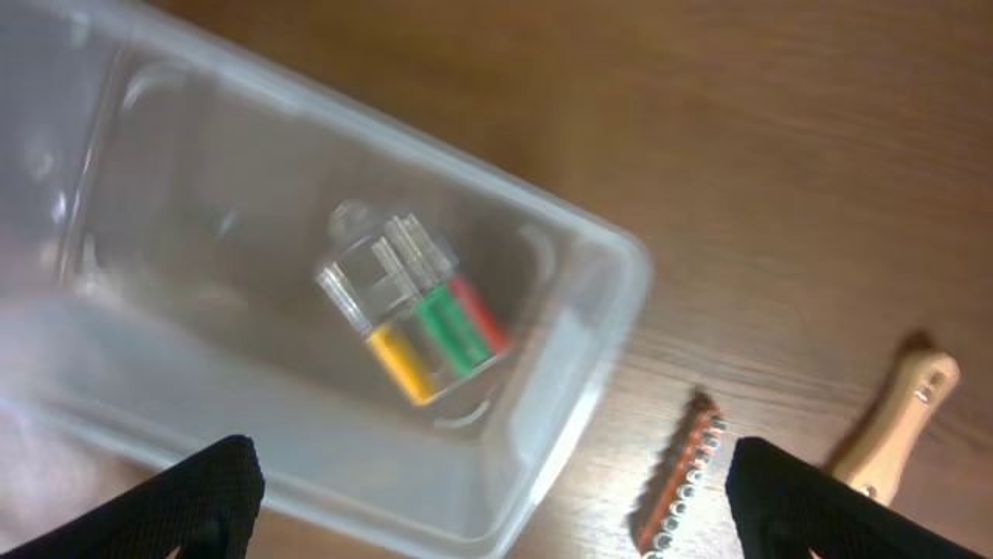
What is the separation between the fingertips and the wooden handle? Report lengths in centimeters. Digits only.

36.5

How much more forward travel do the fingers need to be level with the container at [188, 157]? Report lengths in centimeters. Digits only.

23.2

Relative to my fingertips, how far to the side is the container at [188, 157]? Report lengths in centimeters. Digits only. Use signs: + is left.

+18.5

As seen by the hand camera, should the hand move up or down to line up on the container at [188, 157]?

up

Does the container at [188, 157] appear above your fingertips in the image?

yes

